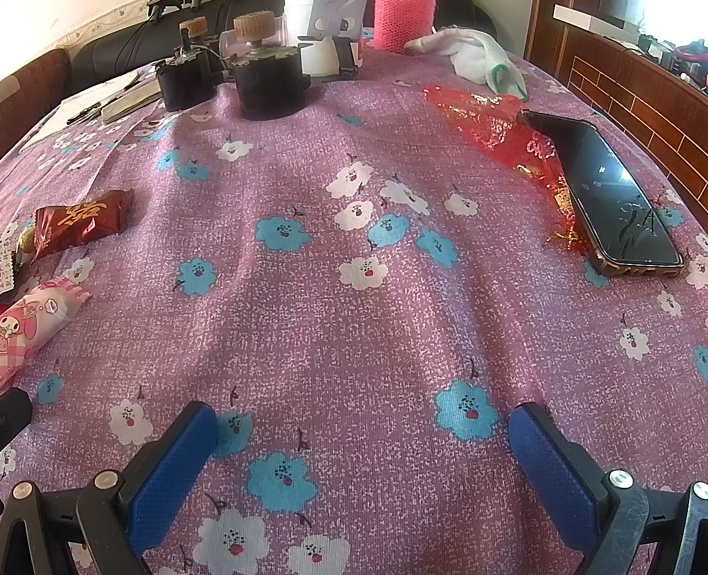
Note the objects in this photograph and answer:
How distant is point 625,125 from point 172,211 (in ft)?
3.418

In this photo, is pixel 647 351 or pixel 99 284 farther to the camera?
pixel 99 284

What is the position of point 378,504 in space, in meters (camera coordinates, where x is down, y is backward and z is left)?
(0.067, -0.093, -0.007)

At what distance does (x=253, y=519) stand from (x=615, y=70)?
1177 mm

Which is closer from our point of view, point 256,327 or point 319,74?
point 256,327

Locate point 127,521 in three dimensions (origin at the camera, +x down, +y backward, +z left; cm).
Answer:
(5.0, -5.2, 5.0)

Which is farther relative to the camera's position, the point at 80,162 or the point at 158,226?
the point at 80,162

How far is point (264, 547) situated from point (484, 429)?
0.269ft

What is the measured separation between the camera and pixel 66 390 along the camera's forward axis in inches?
4.53

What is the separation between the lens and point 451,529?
3.40 inches

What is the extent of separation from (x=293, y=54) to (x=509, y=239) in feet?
0.716

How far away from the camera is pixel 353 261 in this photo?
15.8 centimetres

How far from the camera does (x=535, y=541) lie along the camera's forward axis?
0.261 ft

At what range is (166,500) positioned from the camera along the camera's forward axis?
6.8 cm

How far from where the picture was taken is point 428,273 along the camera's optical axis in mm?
145

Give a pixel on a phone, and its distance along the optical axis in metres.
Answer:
(609,198), 0.175 metres

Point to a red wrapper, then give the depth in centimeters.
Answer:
[489,123], 19.9 centimeters

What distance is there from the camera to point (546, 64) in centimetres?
106.7

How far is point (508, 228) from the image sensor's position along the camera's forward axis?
17.0 centimetres
